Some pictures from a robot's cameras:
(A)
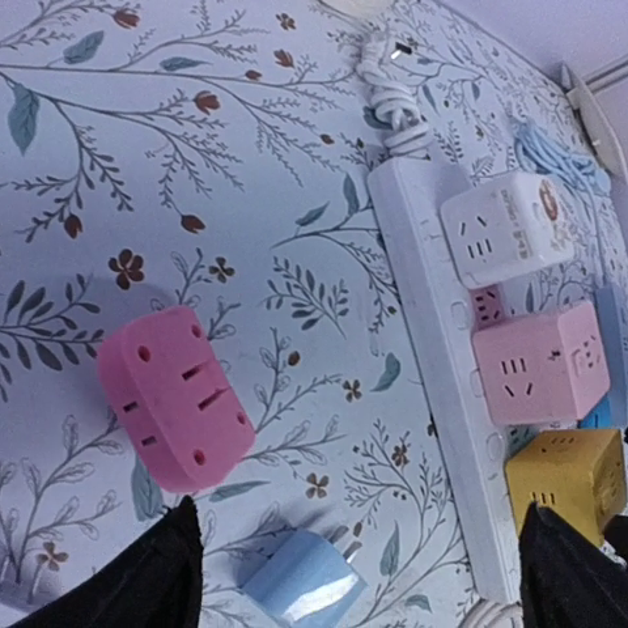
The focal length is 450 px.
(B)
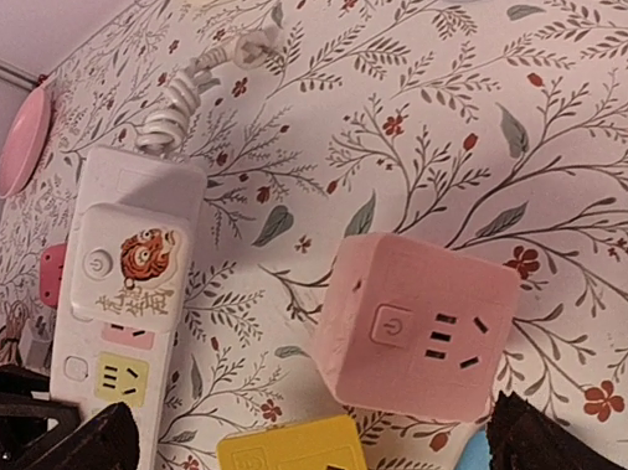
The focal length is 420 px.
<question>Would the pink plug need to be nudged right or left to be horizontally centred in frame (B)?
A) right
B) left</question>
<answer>B</answer>
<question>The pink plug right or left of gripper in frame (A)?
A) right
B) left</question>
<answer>B</answer>
